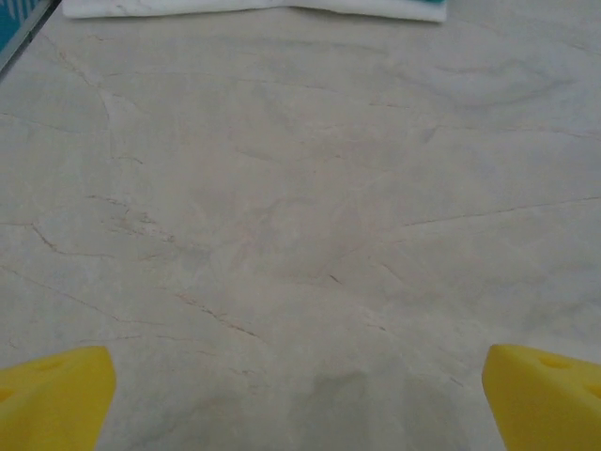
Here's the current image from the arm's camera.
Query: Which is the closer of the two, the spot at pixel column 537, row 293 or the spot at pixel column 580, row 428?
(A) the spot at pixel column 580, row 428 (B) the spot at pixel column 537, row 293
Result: (A) the spot at pixel column 580, row 428
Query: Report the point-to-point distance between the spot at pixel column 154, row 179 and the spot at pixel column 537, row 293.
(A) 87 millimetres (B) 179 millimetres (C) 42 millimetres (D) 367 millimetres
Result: (B) 179 millimetres
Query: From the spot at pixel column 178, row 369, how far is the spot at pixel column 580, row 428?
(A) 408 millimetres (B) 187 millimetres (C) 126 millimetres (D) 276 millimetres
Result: (C) 126 millimetres
